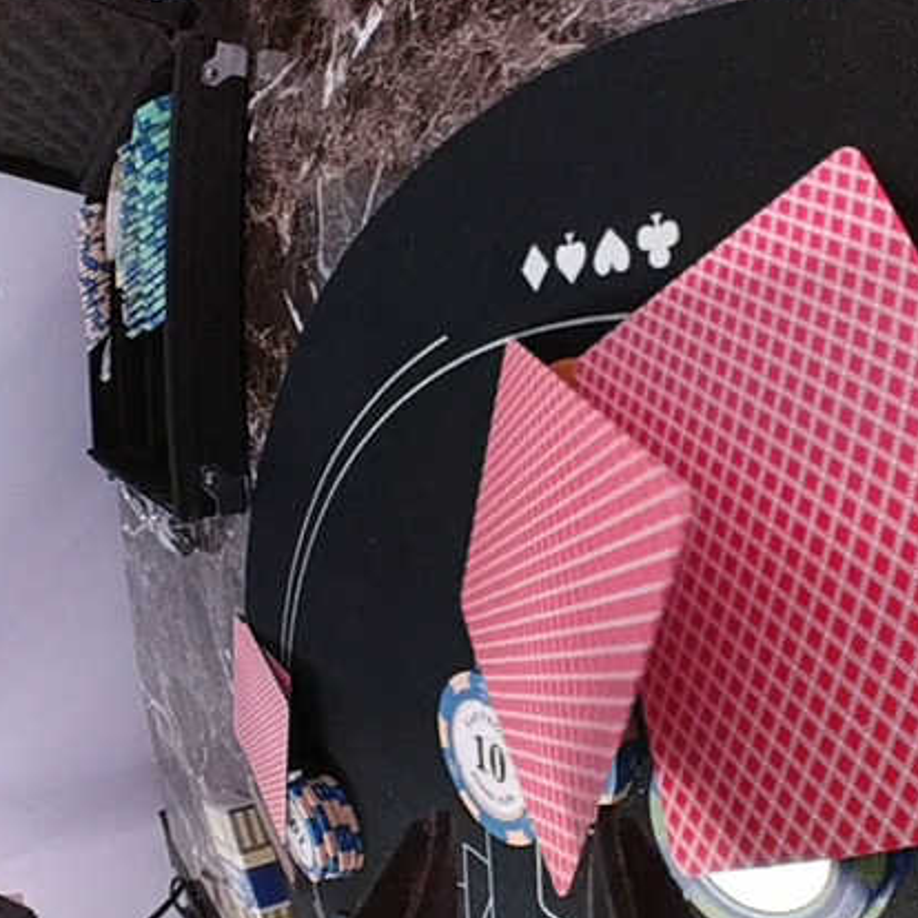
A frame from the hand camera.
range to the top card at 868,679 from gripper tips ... 5.0 centimetres
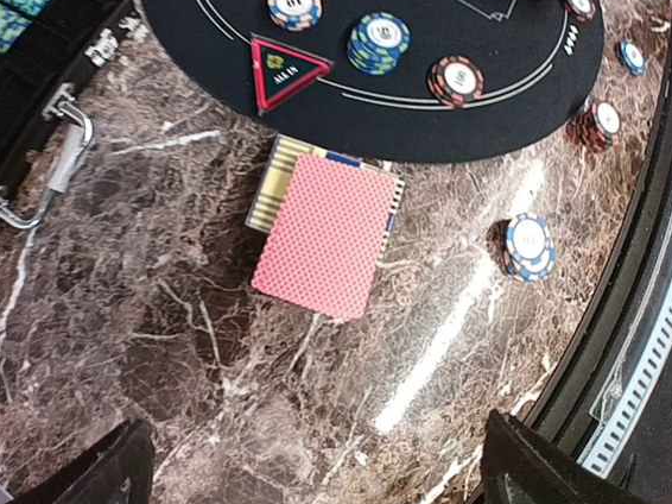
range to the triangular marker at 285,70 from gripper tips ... 26.1 centimetres
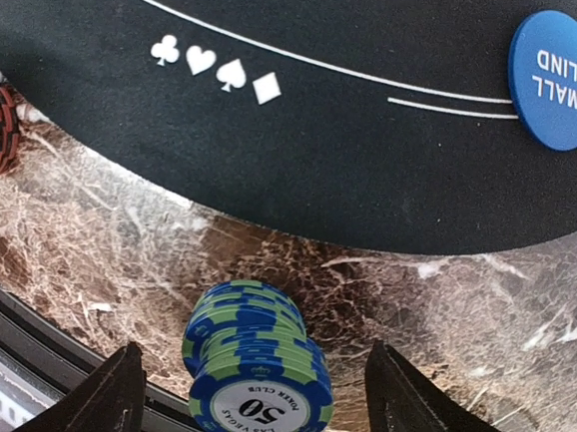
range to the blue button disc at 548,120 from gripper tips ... 12.4 centimetres
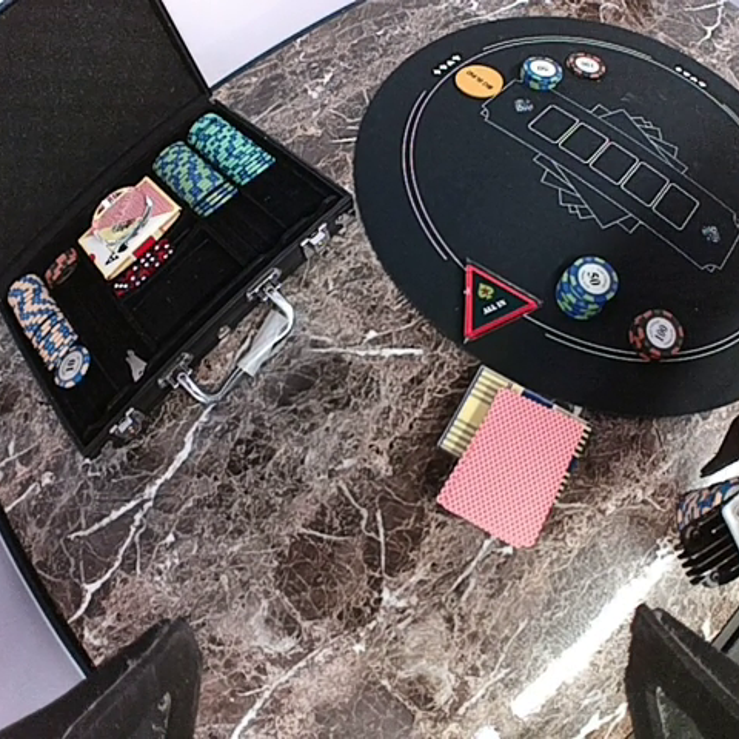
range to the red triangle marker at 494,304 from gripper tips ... 33.2 centimetres
